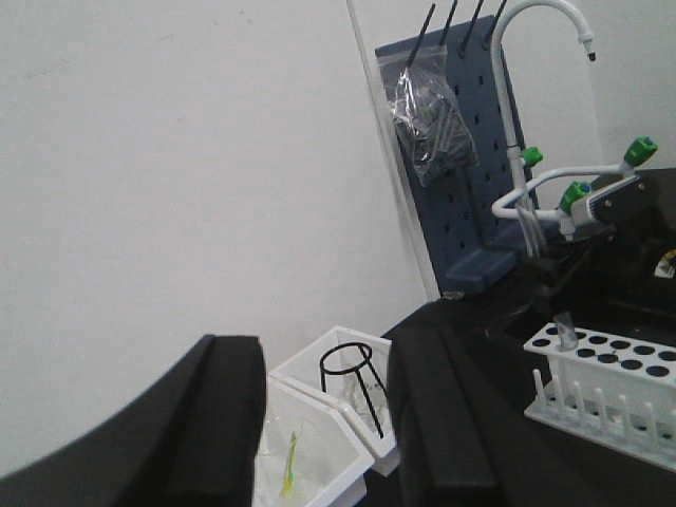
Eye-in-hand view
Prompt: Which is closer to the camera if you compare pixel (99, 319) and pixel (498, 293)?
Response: Pixel (99, 319).

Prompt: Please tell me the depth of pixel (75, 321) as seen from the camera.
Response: 72.0 cm.

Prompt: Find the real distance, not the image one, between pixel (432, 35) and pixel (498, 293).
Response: 55.5 cm.

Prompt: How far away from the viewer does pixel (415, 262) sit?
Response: 113.4 cm.

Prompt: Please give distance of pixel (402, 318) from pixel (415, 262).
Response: 12.3 cm.

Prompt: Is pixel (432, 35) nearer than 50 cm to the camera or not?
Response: No.

